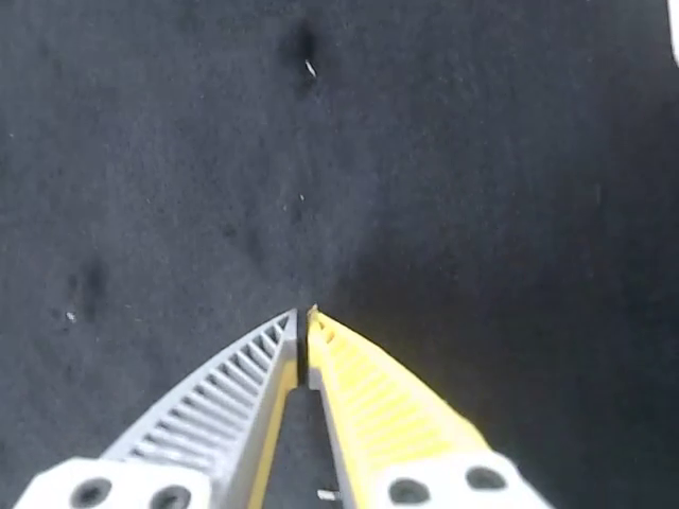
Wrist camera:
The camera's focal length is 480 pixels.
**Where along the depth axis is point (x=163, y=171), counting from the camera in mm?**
~165 millimeters

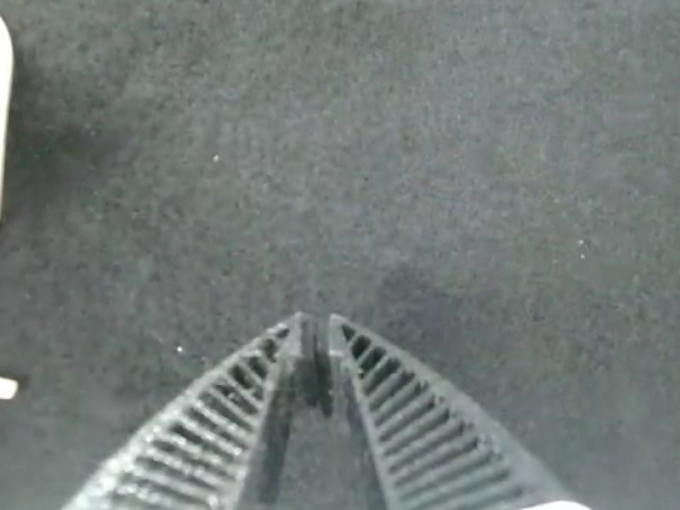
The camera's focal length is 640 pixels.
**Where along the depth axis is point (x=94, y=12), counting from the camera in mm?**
~153 millimeters

